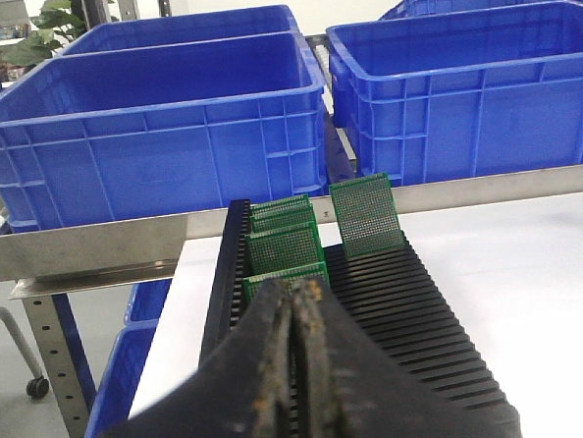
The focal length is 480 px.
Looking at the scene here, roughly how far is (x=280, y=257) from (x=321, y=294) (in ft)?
0.992

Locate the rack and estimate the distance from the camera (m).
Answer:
[417,314], 0.379 m

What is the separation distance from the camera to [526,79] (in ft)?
1.853

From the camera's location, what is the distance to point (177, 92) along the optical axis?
839 millimetres

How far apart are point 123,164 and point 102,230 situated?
9.5 centimetres

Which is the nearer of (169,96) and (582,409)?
(582,409)

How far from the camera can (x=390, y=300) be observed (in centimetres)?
40.3

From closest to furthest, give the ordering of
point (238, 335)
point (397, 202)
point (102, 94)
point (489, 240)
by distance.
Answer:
point (238, 335)
point (489, 240)
point (397, 202)
point (102, 94)

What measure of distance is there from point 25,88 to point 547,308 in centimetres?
71.3

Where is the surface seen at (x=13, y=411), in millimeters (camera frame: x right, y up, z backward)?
(-813, -562, -1437)

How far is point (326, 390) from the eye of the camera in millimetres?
77

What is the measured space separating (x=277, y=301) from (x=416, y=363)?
254 millimetres

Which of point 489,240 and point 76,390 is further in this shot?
point 76,390

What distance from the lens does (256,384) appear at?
0.073 m

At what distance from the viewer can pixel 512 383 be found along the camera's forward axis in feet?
1.144

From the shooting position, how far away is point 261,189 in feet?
2.021

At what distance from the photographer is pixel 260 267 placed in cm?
41.1

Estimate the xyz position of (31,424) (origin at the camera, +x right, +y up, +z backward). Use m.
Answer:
(-0.727, -0.575, -1.381)
